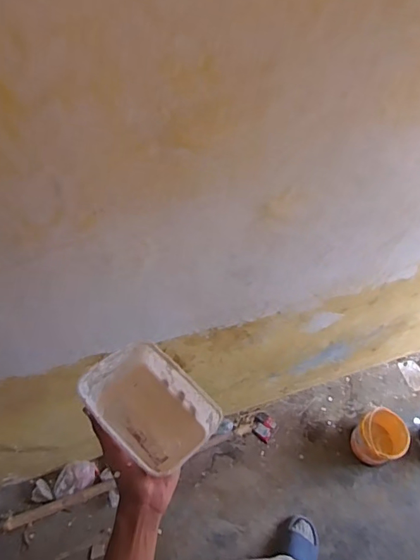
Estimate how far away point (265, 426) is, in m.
1.680
